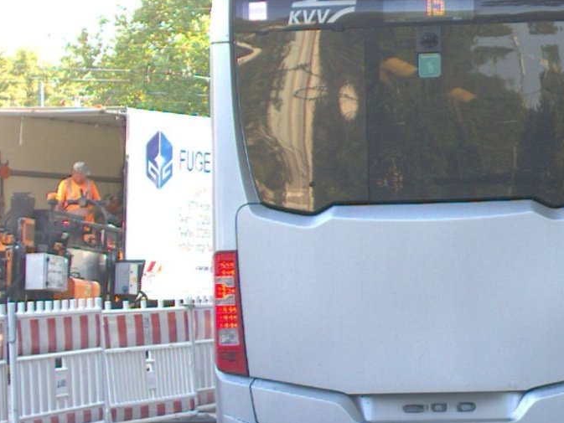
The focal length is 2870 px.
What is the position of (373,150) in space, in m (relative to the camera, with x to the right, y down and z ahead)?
(0.48, -0.32, 15.11)

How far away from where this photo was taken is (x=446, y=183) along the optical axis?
1504 cm

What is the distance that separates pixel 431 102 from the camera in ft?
49.5

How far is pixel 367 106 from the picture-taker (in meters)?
15.1

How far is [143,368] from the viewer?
22.5 meters

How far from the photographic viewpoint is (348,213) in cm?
1513

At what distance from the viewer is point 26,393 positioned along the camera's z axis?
1823 centimetres

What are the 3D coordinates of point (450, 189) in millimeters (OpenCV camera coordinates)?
(884, -116, 15041)

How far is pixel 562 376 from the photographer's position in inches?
587

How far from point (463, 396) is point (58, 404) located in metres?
5.99

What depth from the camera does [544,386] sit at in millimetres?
14933

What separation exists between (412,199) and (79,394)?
6350 millimetres

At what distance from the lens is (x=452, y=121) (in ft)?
49.4

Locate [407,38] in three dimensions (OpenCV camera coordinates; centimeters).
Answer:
(66, -90, 1511)
